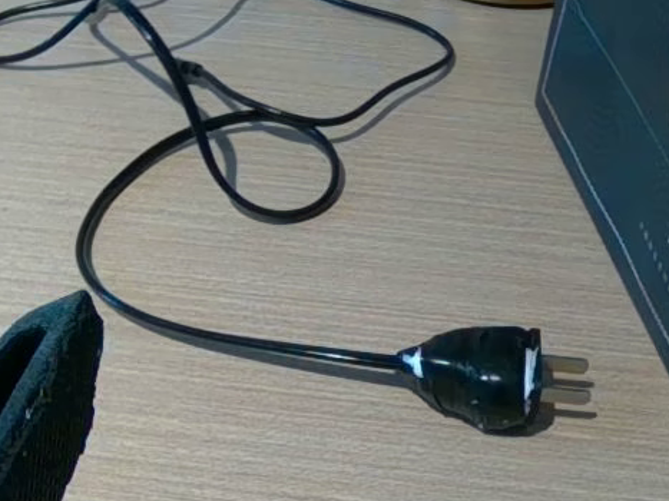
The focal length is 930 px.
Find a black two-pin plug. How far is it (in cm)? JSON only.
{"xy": [483, 371], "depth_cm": 28.9}
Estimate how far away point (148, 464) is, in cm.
28.1
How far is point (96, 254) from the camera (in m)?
0.34
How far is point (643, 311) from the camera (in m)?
0.34
